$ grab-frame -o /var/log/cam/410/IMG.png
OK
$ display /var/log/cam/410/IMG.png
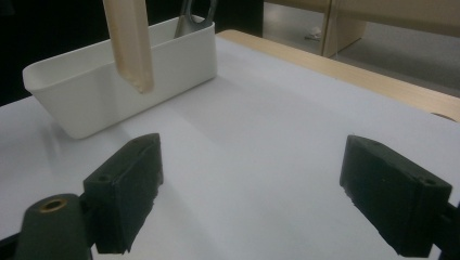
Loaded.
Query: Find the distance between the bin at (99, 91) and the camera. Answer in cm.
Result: 32.1 centimetres
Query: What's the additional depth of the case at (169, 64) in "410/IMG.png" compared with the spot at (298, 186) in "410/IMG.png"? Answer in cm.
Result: 11.0 centimetres
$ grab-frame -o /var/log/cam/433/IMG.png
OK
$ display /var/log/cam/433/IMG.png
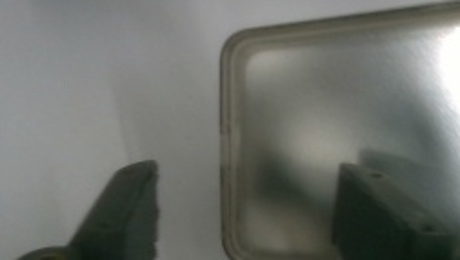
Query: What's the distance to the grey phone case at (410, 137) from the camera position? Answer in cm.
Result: 10.1 centimetres
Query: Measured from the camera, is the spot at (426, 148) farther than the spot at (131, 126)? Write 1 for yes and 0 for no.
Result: 0
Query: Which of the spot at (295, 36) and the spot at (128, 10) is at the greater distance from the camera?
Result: The spot at (128, 10)
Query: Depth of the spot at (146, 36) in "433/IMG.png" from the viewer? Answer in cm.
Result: 22.8 centimetres
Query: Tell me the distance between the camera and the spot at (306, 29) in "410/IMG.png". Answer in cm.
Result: 233.2 centimetres
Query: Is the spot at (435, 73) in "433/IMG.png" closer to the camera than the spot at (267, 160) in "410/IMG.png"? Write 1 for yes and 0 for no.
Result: 1
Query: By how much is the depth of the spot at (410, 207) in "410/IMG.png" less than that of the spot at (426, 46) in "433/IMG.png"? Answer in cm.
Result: 3.4 centimetres
